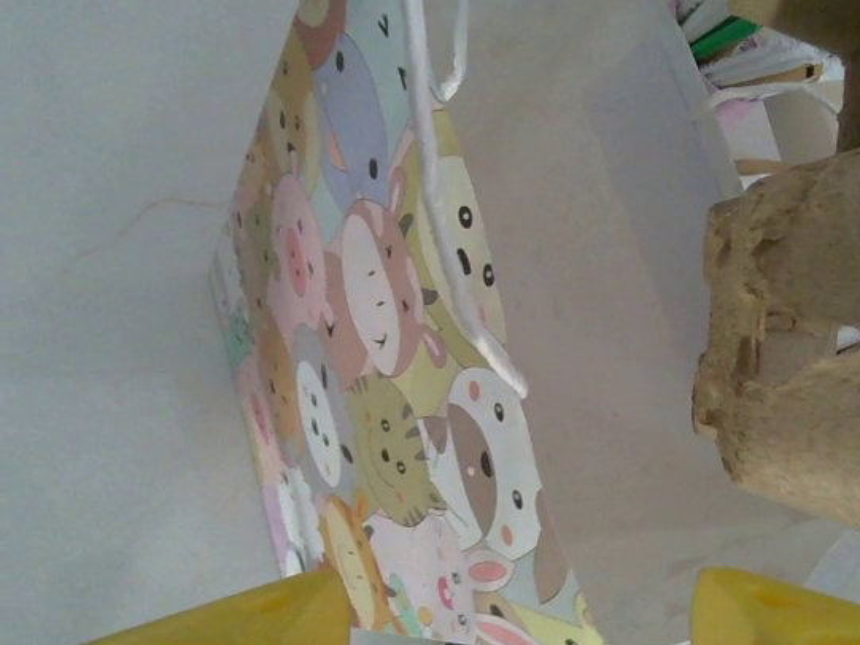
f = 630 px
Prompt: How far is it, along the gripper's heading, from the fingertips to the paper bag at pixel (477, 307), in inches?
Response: 2.6 in

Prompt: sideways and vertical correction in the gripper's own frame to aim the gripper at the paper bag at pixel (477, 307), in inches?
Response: 0.4 in to the left, 0.9 in up

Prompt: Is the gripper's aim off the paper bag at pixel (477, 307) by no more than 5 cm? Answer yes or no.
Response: yes

